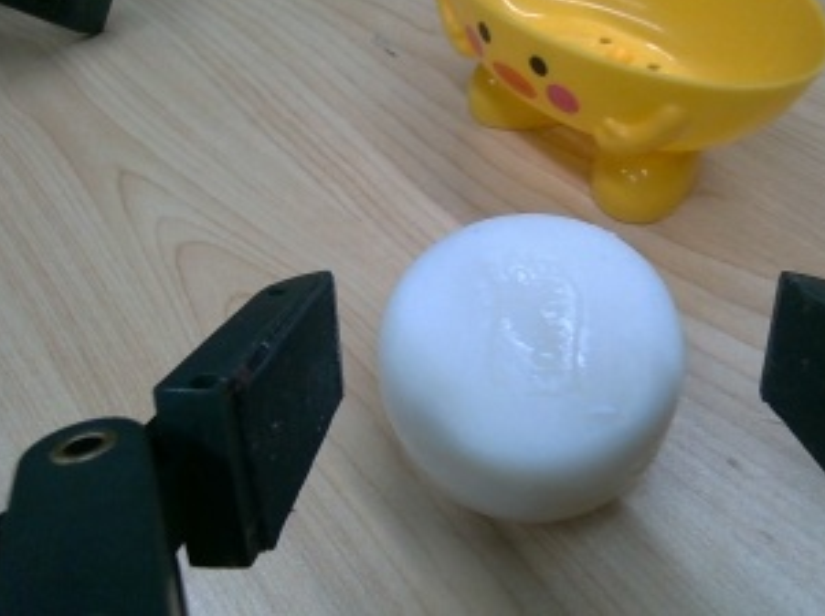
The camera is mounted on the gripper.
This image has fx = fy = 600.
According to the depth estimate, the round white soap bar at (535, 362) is 115 millimetres from the camera.
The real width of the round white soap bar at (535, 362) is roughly 61 millimetres.
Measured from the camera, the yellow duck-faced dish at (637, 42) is 197 millimetres away.
